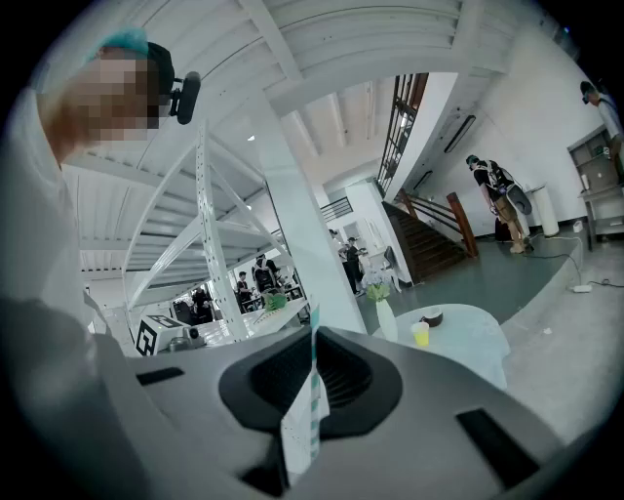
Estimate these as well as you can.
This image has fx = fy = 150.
the spot at 334,171 range from camera	5.53 metres
farther of the spot at 422,134 and the spot at 428,236	the spot at 428,236
the spot at 429,140 depth (from camera)	1.87 metres
